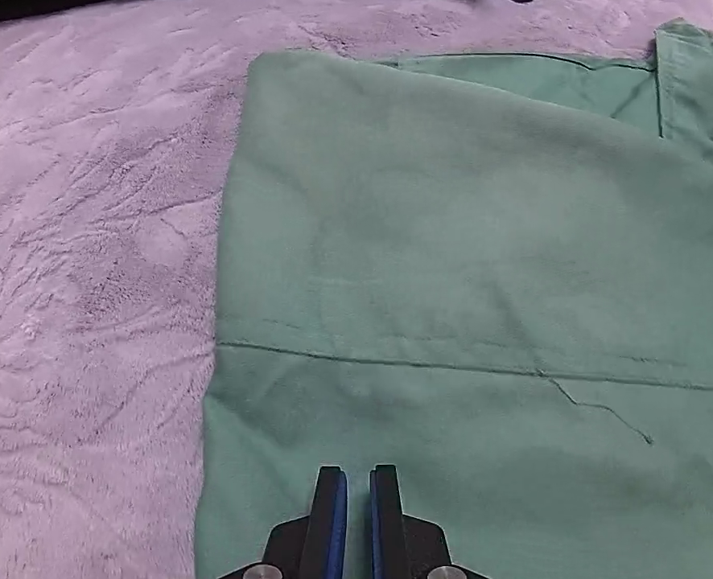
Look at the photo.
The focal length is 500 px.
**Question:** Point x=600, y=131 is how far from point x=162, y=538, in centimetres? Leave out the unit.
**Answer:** 20.8

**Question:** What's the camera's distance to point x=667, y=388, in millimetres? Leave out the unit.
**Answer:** 136

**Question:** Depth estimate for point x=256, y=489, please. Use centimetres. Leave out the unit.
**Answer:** 11.6

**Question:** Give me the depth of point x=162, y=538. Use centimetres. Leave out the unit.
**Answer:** 11.9

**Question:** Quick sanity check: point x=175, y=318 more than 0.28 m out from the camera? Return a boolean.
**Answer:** False

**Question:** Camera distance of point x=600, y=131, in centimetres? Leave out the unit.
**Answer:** 17.2

